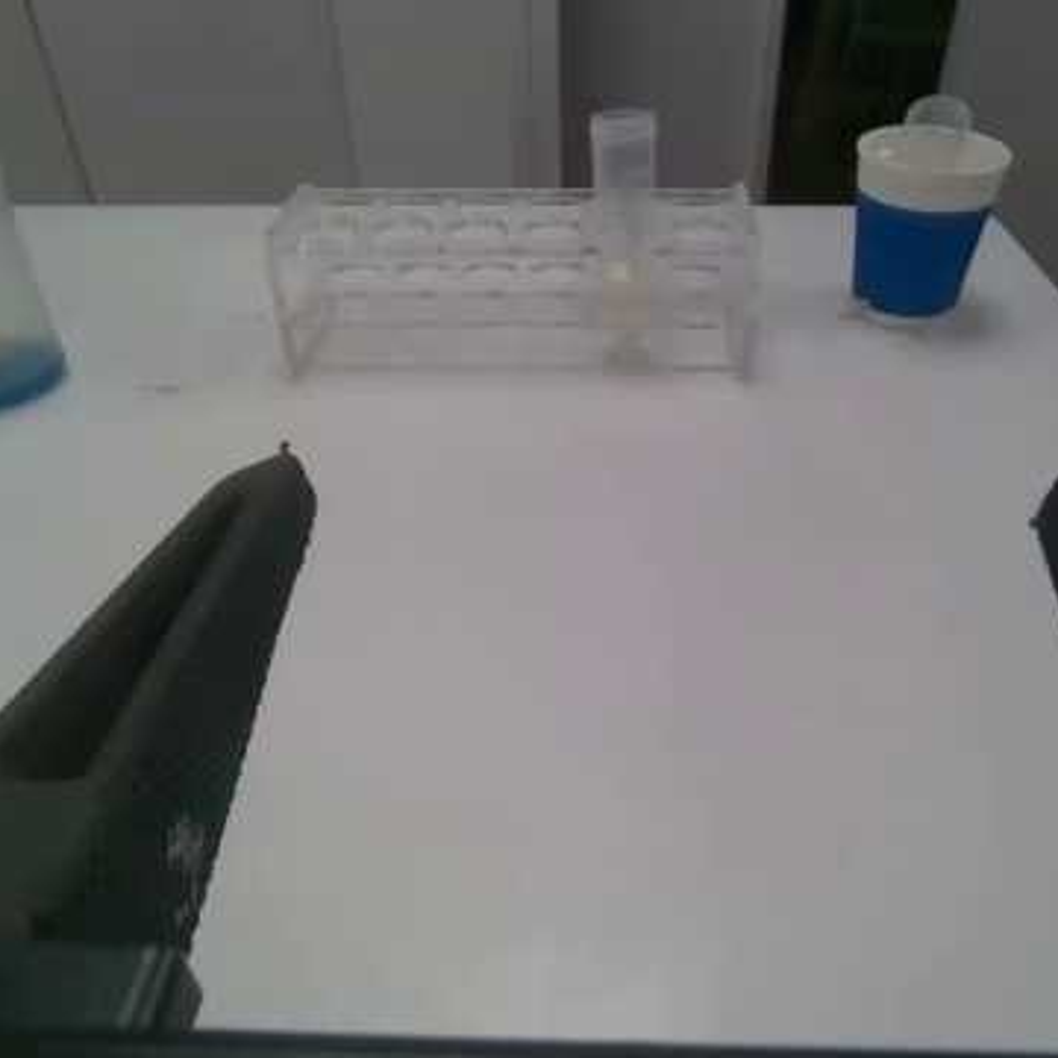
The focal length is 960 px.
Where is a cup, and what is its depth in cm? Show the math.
Position in the image: (933, 166)
Edges: (926, 314), (937, 97)
Apparent size = √((937 − 926)² + (314 − 97)²) = 217 px
Real size ≈ 11.4 cm
Depth = focal length × real size ÷ apparent size = 960 × 11.4 ÷ 217 = 50.4 cm
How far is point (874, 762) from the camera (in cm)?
30.4
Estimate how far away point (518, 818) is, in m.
0.29
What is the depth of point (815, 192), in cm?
248.7
